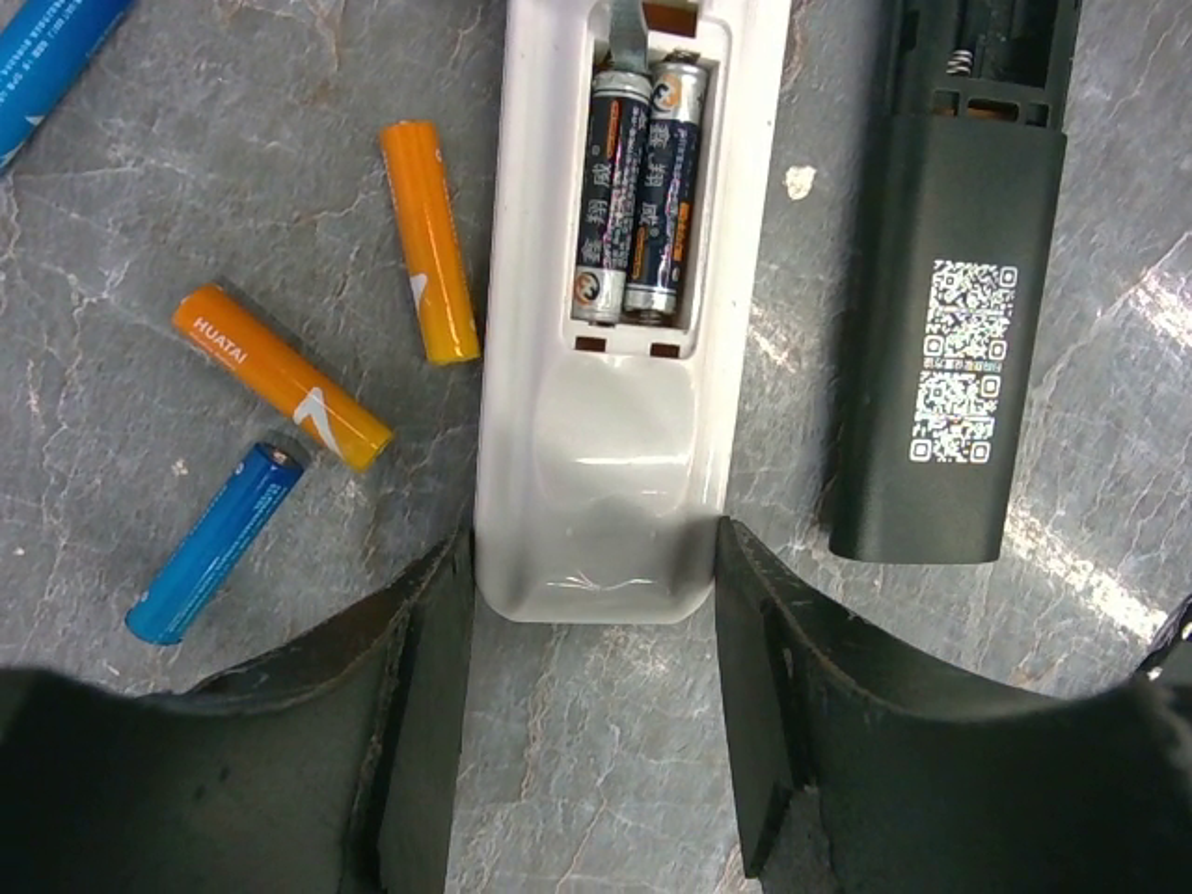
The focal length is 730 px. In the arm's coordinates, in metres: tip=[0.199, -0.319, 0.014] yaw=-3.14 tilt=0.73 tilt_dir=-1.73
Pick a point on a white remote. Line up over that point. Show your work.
White remote: at (596, 503)
Spot straight below the gripper: (596, 544)
Gap right in the picture ≈ -0.001 m
Gap up in the picture ≈ 0.011 m
Picture right, in the arm's axes = (cos(yaw), sin(yaw)) = (cos(-3.14), sin(-3.14)) = (-1.000, -0.002)
Picture up, in the arm's axes = (-sin(yaw), cos(yaw)) = (0.002, -1.000)
Move = gap right × picture right + gap up × picture up = -0.001 × (-1.000, -0.002) + 0.011 × (0.002, -1.000) = (0.001, -0.011) m
Goal = tip + move = (0.199, -0.319) + (0.001, -0.011) = (0.200, -0.330) m
Distance to move = √(0.001² + (-0.011)²) = 0.011 m
Lined up before moving (within 0.02 m)? 0.011 < 0.02, so yes
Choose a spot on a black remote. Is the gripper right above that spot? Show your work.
Black remote: at (943, 375)
Spot straight below the gripper: (596, 544)
Gap right in the picture ≈ 0.070 m
Gap up in the picture ≈ 0.034 m
Picture right, in the arm's axes = (cos(yaw), sin(yaw)) = (cos(-3.14), sin(-3.14)) = (-1.000, -0.002)
Picture up, in the arm's axes = (-sin(yaw), cos(yaw)) = (0.002, -1.000)
Move = gap right × picture right + gap up × picture up = 0.070 × (-1.000, -0.002) + 0.034 × (0.002, -1.000) = (-0.070, -0.034) m
Goal = tip + move = (0.199, -0.319) + (-0.070, -0.034) = (0.129, -0.353) m
Distance to move = √((-0.070)² + (-0.034)²) = 0.078 m
Lined up (within 0.02 m)? 0.078 ≥ 0.02, so no
